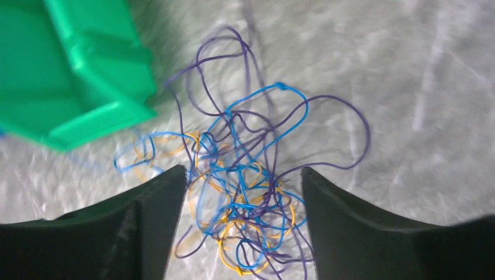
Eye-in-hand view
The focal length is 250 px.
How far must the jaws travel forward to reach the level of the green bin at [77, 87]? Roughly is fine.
13 cm
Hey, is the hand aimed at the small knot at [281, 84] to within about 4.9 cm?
Yes
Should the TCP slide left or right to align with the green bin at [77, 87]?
Left
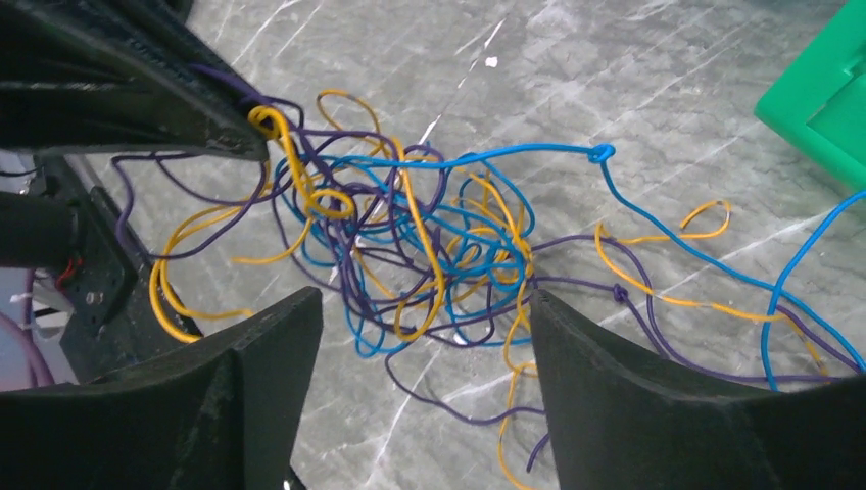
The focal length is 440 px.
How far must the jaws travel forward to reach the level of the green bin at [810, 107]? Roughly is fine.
4 cm
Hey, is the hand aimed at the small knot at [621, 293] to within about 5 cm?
No
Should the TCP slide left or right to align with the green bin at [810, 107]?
Right
